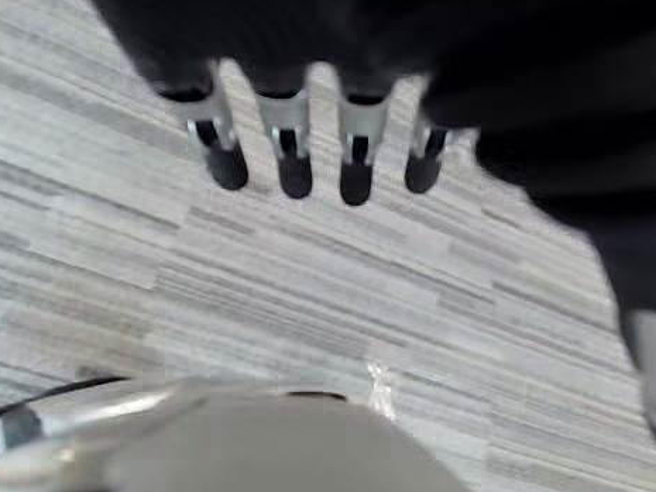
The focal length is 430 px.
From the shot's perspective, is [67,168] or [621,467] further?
[621,467]

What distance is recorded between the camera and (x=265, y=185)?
2.104ft

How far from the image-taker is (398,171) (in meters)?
0.713

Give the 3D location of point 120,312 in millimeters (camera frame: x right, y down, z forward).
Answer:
(-262, 85, 551)

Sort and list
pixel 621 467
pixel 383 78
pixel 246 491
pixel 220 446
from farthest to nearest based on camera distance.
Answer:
1. pixel 621 467
2. pixel 220 446
3. pixel 246 491
4. pixel 383 78

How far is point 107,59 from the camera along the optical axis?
0.604 metres

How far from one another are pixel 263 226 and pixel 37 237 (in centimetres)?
27.3

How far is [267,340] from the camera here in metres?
0.597

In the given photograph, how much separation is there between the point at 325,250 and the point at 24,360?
0.396 m

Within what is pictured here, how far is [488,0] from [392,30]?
0.107ft

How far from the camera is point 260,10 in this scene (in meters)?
0.102

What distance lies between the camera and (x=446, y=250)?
2.333 ft

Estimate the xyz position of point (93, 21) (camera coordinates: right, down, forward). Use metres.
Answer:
(-0.313, -0.300, 0.608)

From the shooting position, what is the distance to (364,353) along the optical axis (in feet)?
2.086

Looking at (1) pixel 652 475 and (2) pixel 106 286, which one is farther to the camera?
(1) pixel 652 475

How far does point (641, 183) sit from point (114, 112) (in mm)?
638

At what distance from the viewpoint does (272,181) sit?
0.644 meters

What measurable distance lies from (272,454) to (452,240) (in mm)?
598

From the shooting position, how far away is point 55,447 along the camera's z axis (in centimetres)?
27.0

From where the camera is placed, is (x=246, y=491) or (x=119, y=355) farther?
(x=119, y=355)

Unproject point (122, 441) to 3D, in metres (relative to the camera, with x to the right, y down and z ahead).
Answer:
(-0.127, 0.121, 0.264)

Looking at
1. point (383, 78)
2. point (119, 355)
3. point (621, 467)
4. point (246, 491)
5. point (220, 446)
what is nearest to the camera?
point (383, 78)

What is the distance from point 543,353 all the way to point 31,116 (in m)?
0.852
